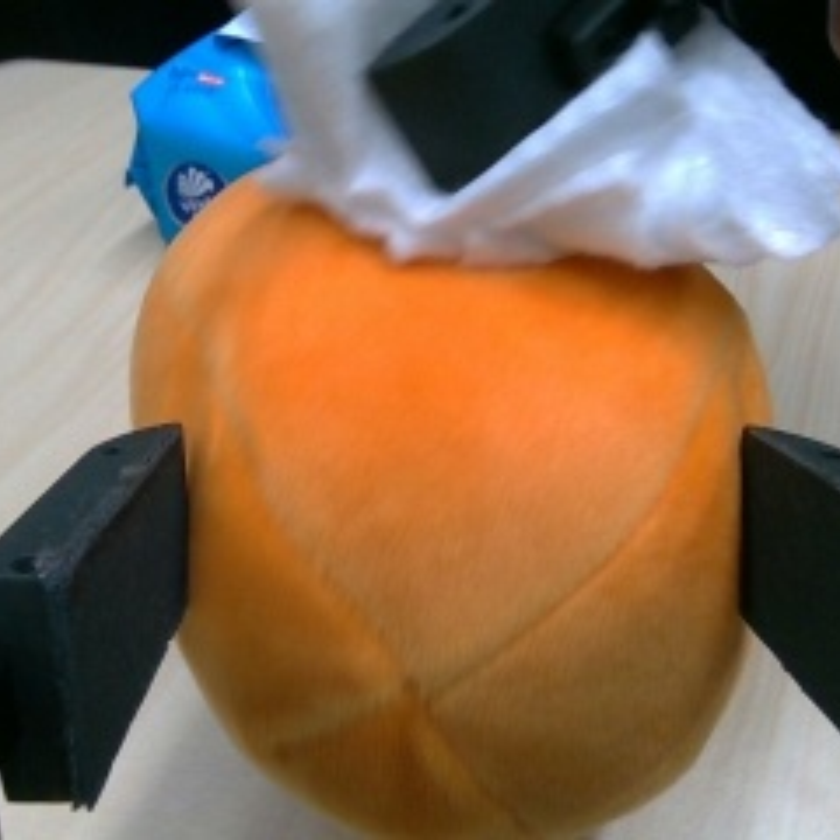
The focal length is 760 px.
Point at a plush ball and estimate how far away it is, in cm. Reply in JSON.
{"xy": [460, 631], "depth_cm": 7.7}
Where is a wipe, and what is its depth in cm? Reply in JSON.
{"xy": [684, 166], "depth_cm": 8.9}
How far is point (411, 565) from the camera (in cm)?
7.8
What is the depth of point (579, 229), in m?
0.089
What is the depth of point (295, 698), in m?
0.083
